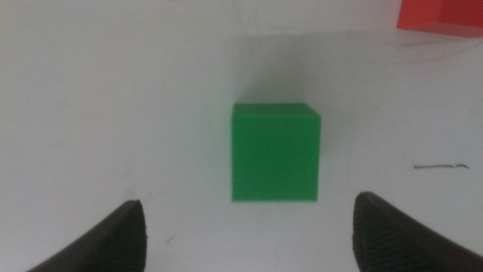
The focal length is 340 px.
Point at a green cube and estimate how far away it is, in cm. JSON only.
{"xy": [275, 153], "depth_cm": 18.5}
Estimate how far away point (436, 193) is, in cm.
24.6
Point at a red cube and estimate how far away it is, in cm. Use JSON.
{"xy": [445, 14], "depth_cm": 17.7}
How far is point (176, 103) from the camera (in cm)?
23.1
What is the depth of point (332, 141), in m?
0.24
